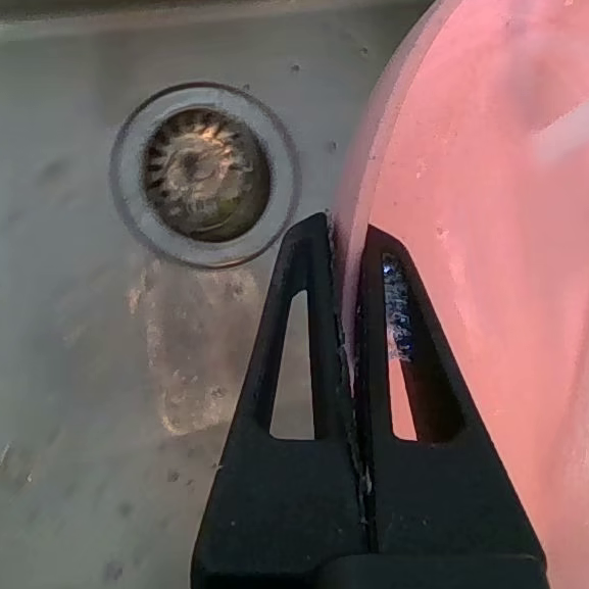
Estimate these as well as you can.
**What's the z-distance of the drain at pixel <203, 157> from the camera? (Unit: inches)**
16.8 in

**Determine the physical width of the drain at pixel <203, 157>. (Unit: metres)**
0.120 m

